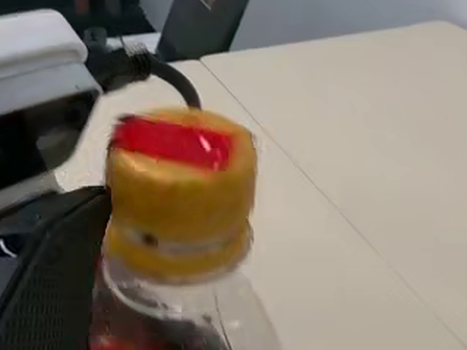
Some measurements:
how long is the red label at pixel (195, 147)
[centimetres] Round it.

2 centimetres.

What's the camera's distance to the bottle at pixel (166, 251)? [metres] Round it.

About 0.11 metres.

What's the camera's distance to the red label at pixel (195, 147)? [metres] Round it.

0.11 metres or so.

